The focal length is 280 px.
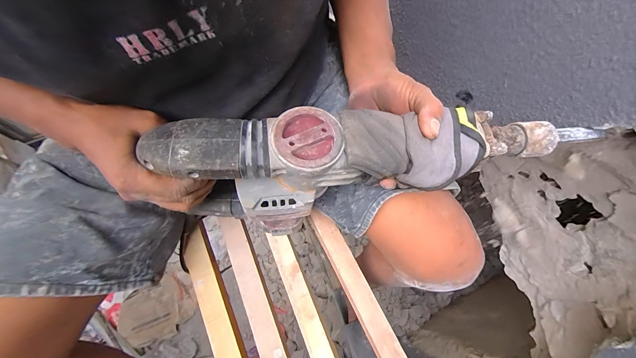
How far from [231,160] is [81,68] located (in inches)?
5.13

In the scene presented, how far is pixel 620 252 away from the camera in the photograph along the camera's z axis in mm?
487

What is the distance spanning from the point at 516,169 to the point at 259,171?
1.887 ft

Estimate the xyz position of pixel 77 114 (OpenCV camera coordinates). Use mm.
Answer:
(-233, -63, 272)

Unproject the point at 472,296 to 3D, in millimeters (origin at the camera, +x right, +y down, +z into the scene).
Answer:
(998, 757, 1817)

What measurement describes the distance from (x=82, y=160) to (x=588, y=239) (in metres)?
0.837

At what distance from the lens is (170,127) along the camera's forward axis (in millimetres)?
263

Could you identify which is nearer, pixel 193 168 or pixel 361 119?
pixel 193 168

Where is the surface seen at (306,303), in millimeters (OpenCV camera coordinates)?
(-19, 201, 456)

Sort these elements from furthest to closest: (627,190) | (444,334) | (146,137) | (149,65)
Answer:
(444,334)
(627,190)
(146,137)
(149,65)

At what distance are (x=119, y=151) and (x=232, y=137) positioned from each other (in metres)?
0.100

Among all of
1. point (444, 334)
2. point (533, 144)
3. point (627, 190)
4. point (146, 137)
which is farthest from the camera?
point (444, 334)

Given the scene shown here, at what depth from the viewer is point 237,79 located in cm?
28.2

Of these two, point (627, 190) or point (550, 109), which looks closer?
point (550, 109)

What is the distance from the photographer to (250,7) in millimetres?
220

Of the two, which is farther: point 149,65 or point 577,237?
point 577,237

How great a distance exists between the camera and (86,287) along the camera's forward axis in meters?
0.304

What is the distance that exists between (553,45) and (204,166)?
1.391ft

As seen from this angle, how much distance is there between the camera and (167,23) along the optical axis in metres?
0.205

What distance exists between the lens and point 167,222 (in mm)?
387

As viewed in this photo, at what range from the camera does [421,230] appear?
0.337m

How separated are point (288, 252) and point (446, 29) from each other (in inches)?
18.47

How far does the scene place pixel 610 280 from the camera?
0.523 m
